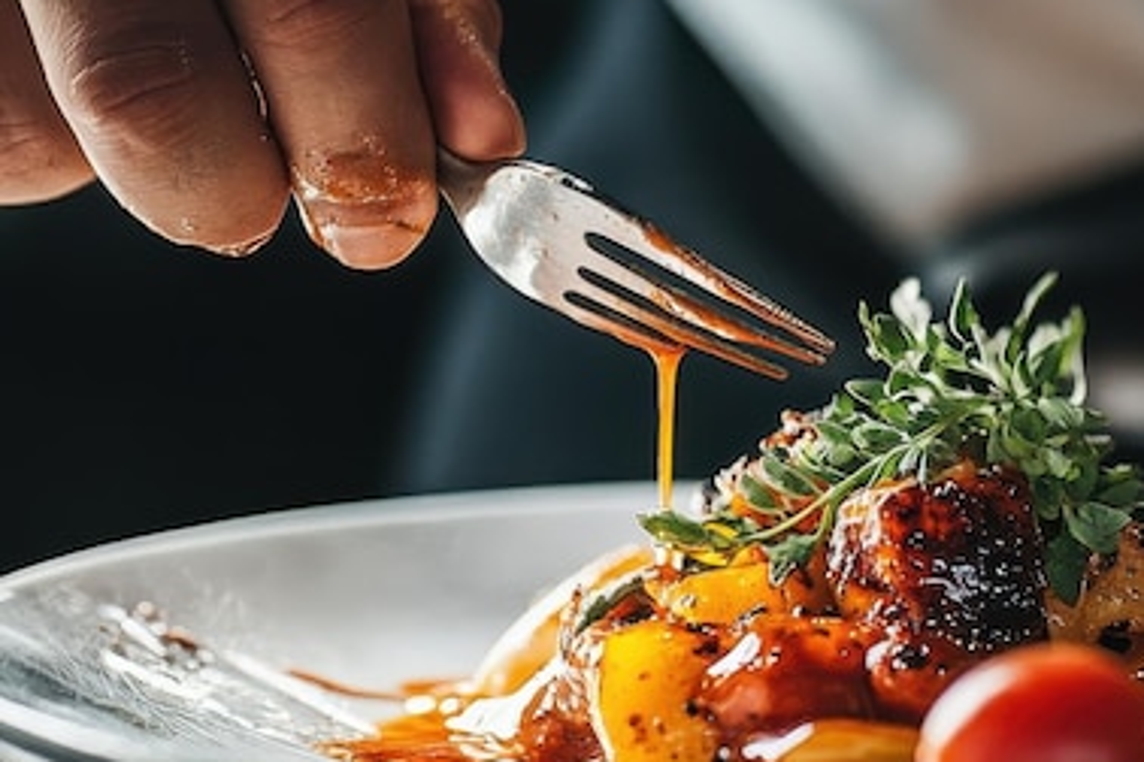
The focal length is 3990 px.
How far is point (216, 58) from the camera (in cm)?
54.3
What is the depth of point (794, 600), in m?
0.572
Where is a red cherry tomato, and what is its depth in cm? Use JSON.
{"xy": [1039, 733], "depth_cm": 48.6}
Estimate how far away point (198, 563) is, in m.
0.642
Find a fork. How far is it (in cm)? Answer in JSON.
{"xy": [618, 267], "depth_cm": 57.8}
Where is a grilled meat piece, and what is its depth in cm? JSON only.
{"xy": [939, 579], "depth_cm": 55.4}
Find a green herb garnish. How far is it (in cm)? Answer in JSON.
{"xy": [939, 430], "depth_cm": 57.1}
